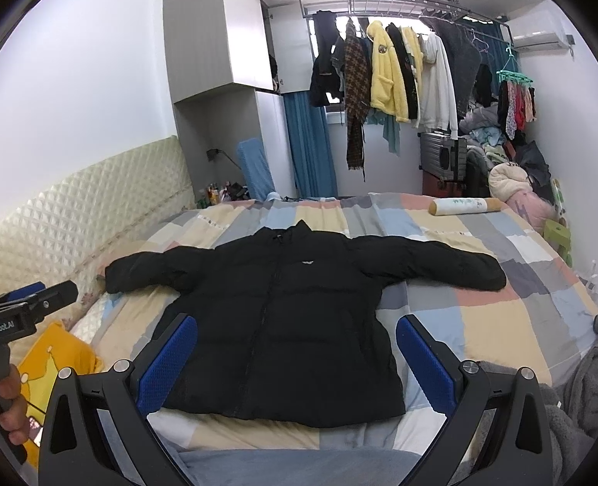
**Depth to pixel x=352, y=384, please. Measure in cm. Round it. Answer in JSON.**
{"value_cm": 33}

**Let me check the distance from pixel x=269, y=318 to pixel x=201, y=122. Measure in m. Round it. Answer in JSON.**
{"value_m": 1.54}

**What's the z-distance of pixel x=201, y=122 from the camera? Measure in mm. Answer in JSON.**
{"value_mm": 1448}

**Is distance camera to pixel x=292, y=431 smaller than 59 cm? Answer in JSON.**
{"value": true}

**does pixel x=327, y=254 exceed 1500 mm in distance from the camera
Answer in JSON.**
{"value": false}

